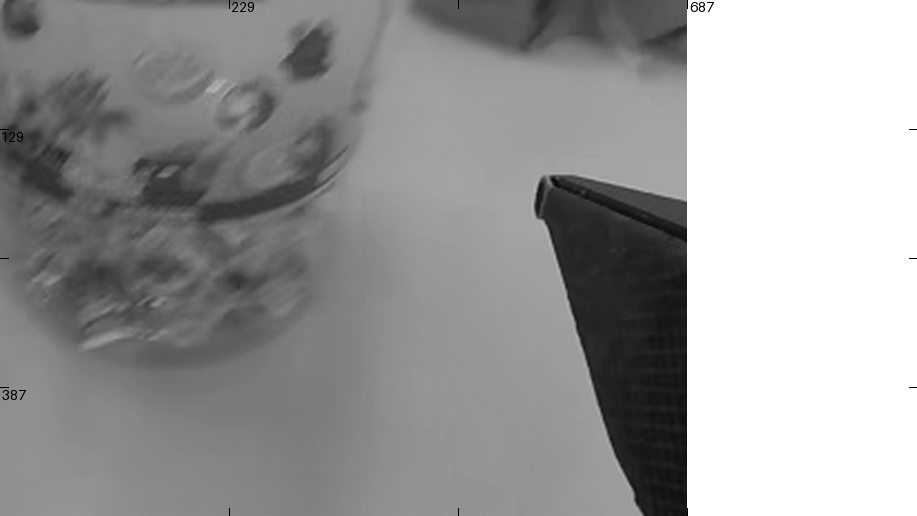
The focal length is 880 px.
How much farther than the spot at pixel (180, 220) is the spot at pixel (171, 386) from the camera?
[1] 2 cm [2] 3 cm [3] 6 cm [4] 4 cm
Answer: [3] 6 cm
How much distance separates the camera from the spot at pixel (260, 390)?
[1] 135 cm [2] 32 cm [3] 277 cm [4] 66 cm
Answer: [2] 32 cm
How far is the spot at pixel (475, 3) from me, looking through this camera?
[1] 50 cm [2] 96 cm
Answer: [1] 50 cm
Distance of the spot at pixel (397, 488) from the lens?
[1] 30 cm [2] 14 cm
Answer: [1] 30 cm
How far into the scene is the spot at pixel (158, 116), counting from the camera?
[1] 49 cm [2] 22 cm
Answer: [2] 22 cm
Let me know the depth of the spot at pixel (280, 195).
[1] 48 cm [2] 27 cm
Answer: [2] 27 cm
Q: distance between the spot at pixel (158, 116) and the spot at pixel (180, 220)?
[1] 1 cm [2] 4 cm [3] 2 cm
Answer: [2] 4 cm
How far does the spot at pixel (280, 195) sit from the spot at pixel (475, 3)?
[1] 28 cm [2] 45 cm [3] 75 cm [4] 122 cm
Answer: [1] 28 cm
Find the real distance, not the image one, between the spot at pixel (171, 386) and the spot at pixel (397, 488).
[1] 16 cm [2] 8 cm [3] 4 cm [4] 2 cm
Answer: [2] 8 cm
